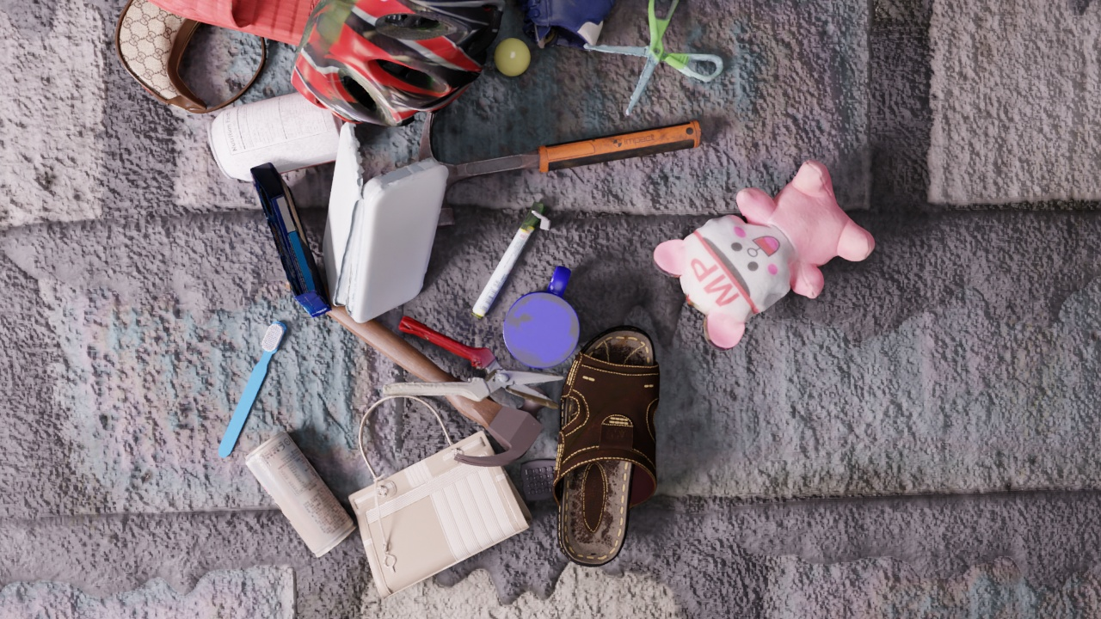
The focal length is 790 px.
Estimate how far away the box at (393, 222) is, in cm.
80.2
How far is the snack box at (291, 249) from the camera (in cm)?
82.9
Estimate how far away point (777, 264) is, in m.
0.82
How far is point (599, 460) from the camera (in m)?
0.82
